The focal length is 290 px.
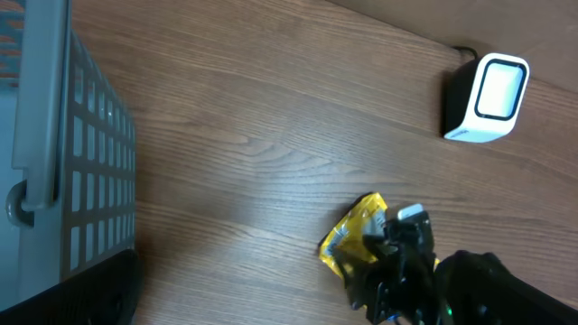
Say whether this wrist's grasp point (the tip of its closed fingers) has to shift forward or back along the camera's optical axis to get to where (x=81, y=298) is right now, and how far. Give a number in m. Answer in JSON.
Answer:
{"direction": "back", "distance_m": 0.029}

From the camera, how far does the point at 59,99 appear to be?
0.458 feet

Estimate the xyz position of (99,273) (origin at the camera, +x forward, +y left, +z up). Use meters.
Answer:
(0.074, 0.049, -0.028)

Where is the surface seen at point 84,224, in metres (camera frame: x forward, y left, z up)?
(0.194, 0.138, -0.041)

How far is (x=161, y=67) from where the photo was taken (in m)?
0.416

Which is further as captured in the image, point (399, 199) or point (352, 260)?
point (399, 199)

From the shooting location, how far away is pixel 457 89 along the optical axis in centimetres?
46.4

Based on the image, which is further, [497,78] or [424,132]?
[424,132]

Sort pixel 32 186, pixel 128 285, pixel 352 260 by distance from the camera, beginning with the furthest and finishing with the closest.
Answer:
1. pixel 352 260
2. pixel 32 186
3. pixel 128 285

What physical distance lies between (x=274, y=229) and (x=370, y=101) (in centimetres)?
25.4

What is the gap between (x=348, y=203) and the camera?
1.470 ft

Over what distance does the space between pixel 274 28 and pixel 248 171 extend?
227 millimetres

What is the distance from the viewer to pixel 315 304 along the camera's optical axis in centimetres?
42.2

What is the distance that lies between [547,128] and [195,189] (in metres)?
0.633

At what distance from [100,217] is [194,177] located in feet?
0.591

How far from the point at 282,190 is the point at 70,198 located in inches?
11.23

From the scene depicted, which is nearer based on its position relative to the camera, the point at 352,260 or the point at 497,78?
the point at 352,260

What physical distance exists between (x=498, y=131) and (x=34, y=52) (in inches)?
21.05

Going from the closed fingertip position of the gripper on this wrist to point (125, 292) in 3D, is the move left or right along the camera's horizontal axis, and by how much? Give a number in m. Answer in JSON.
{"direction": "left", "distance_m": 0.046}

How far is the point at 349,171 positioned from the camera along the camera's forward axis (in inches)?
17.87

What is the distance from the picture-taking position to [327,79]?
1.521 feet

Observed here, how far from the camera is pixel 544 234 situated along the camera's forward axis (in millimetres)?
514

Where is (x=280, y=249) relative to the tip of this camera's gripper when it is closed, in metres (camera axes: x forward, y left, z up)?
(0.325, 0.014, -0.090)

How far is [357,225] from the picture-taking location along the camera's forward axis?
16.63 inches

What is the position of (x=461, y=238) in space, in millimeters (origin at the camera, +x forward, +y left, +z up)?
(481, -282, -125)

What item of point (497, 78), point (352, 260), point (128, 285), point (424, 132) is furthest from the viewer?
point (424, 132)

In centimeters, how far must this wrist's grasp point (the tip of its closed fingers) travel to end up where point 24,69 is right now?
14.8
